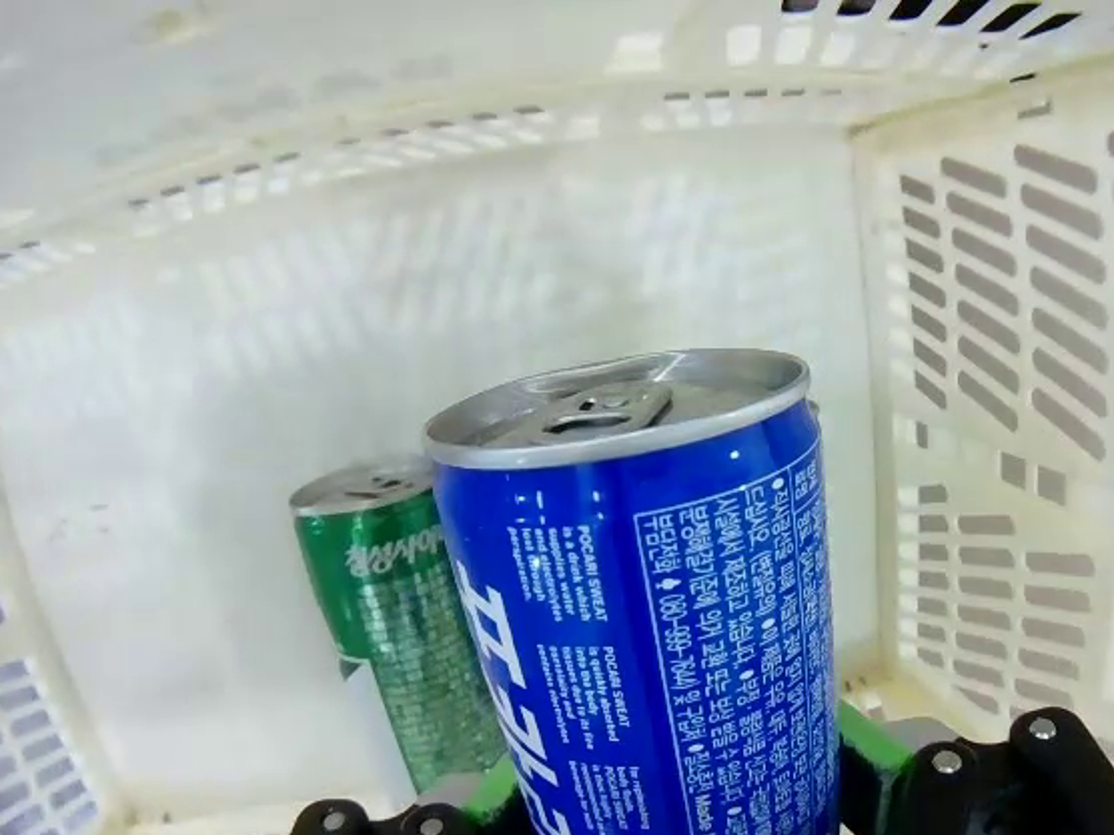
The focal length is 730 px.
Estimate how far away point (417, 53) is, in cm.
10.4
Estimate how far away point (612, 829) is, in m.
0.094
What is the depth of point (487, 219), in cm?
22.9
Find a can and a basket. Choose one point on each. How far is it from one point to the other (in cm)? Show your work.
Can: pixel (634, 501), depth ≈ 8.1 cm
Basket: pixel (295, 225), depth ≈ 21.6 cm
Offset in the image plane ≈ 14.8 cm
Depth offset = 21.6 - 8.1 = 13.5 cm
Total distance = sqrt(offset in the image plane^2 + depth offset^2) = sqrt(14.8^2 + 13.5^2) = 20.0 cm
